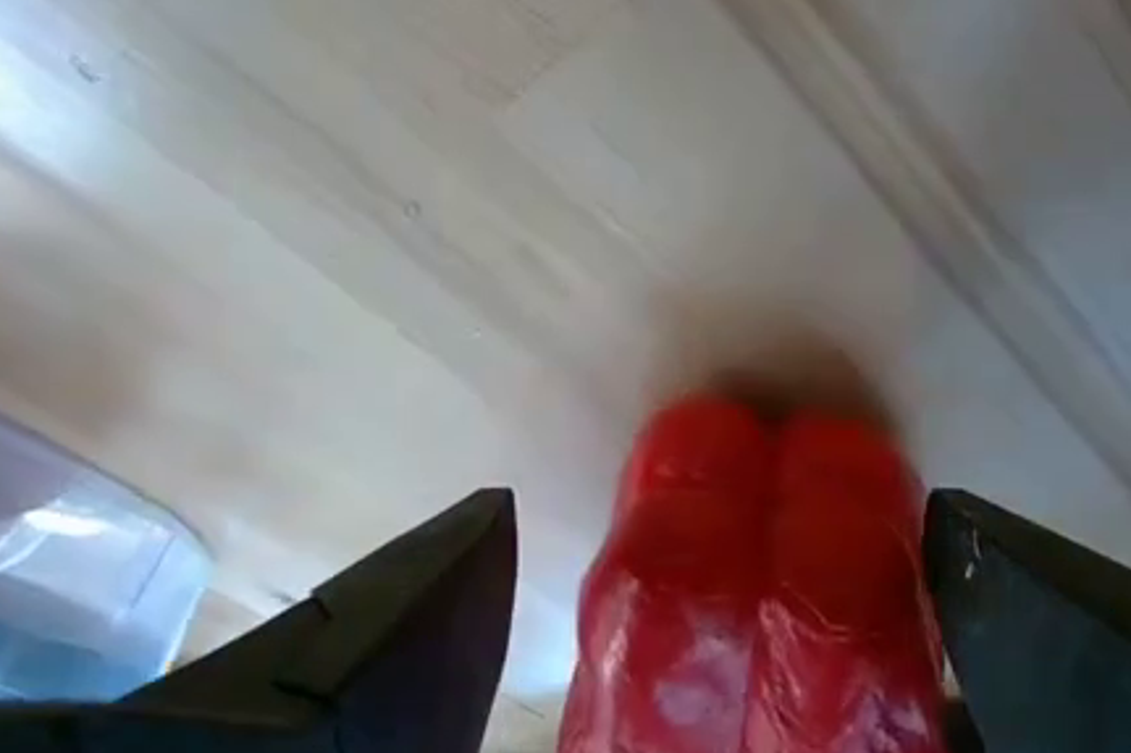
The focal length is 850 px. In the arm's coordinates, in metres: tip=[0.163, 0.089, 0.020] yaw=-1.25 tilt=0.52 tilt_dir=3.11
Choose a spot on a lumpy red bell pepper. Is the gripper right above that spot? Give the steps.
Lumpy red bell pepper: at (759, 602)
Spot straight below the gripper: (732, 533)
Gap right in the image ≈ 0.004 m
Gap up in the image ≈ -0.006 m
Image right, in the arm's axes = (cos(yaw), sin(yaw)) = (cos(-1.25), sin(-1.25)) = (0.315, -0.949)
Image up, in the arm's axes = (-sin(yaw), cos(yaw)) = (0.949, 0.315)
Move = gap right × image right + gap up × image up = 0.004 × (0.315, -0.949) + (-0.006) × (0.949, 0.315) = (-0.004, -0.006) m
Goal = tip + move = (0.163, 0.089) + (-0.004, -0.006) = (0.159, 0.083) m
Length of the move = √((-0.004)² + (-0.006)²) = 0.007 m
Lined up (within 0.02 m)? 0.007 < 0.02, so yes
